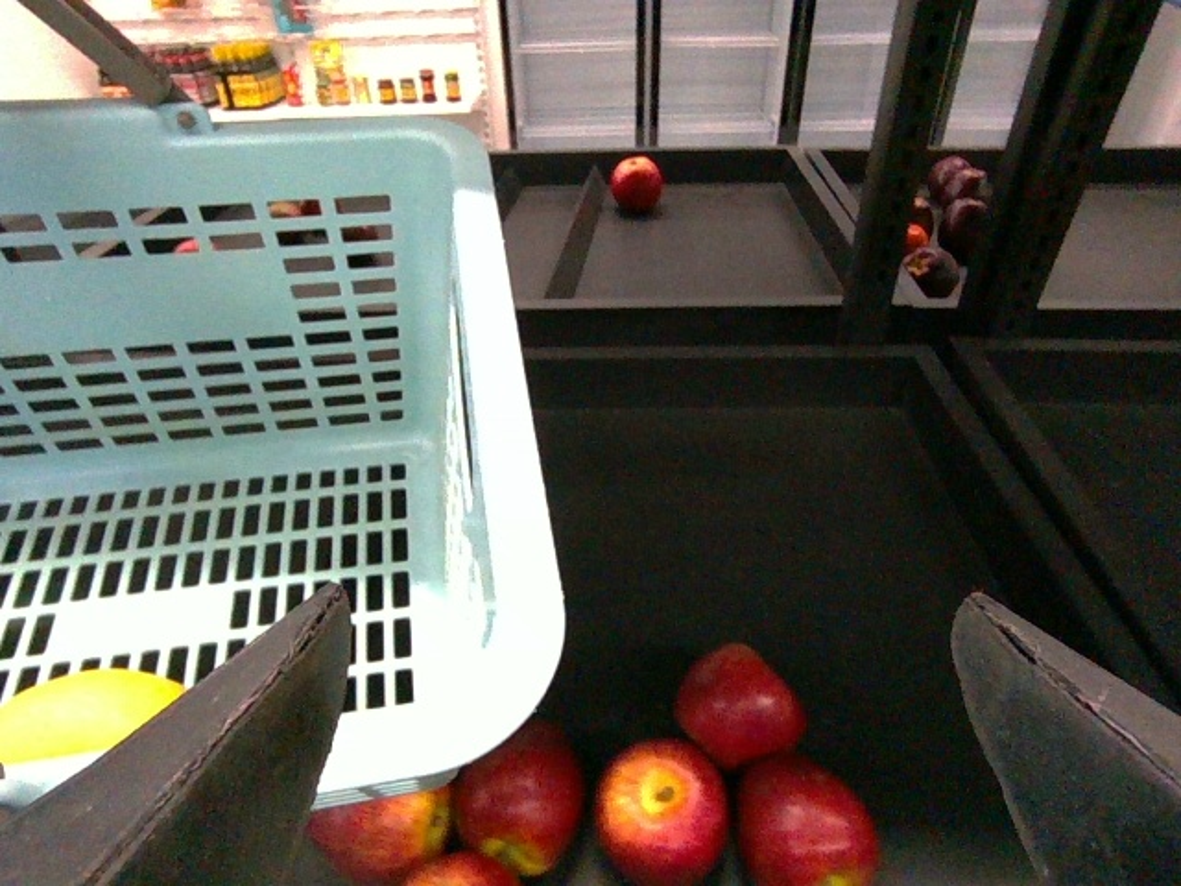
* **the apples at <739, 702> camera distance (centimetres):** 44.1
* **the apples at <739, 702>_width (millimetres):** 69
